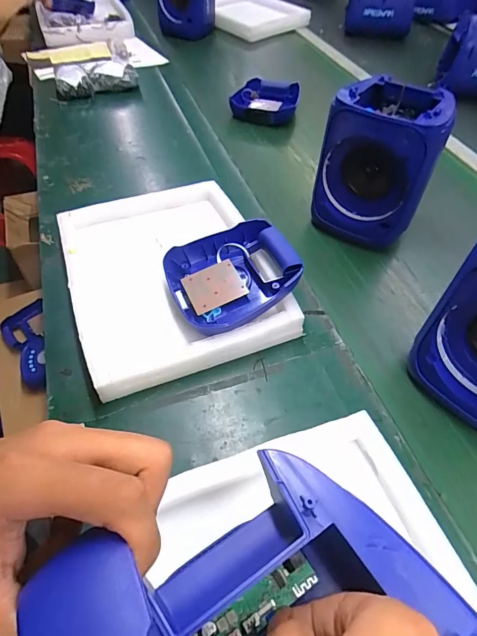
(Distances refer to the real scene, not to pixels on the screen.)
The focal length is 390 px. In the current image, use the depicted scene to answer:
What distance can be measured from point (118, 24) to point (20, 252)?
2.690 ft

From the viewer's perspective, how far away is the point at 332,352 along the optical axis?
543mm

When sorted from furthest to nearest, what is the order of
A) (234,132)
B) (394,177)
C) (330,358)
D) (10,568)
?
(234,132)
(394,177)
(330,358)
(10,568)

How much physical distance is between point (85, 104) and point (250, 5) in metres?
1.098

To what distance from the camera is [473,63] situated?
40.51 inches

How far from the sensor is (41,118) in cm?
92.8

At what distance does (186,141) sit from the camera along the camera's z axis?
2.986ft

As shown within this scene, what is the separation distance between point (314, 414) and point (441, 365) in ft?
0.553

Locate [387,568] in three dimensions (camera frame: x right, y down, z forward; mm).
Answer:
(73, 123, 190)

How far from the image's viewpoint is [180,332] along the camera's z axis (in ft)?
1.722

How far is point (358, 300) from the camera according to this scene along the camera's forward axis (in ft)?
2.053

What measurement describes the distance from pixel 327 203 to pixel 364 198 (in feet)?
0.207

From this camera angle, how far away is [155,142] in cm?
90.6

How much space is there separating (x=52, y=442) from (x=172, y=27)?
1.600 m

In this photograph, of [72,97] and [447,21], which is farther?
[447,21]

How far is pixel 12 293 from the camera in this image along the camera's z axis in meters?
1.422

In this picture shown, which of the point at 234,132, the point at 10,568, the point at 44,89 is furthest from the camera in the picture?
the point at 44,89

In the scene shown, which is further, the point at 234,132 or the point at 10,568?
the point at 234,132

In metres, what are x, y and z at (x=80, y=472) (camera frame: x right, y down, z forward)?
(-0.069, 0.067, 0.168)

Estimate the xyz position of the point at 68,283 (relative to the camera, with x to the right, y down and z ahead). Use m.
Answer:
(-0.239, -0.049, 0.546)

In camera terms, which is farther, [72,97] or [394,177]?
[72,97]

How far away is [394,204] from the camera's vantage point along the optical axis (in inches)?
24.56

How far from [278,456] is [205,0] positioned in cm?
147.7
